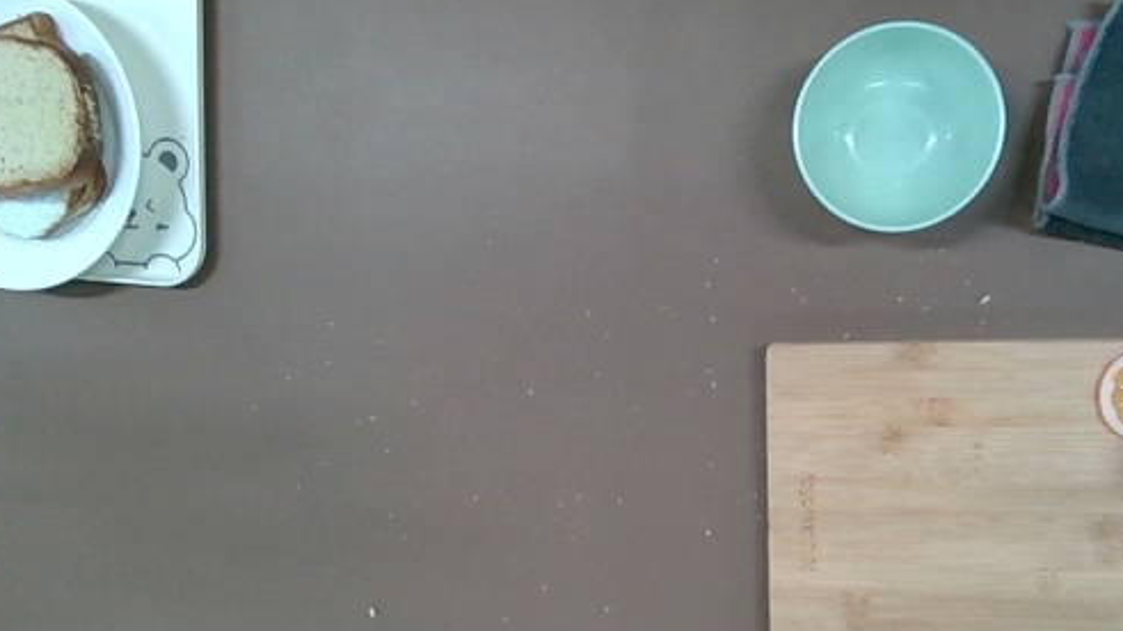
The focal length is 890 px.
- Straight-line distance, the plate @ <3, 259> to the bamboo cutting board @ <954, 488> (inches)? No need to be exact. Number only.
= 29
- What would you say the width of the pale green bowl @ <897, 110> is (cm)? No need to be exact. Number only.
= 12
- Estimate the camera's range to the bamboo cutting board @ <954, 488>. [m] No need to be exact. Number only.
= 0.57
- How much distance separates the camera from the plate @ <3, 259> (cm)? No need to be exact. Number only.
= 69
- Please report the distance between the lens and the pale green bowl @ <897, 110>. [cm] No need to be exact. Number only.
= 55
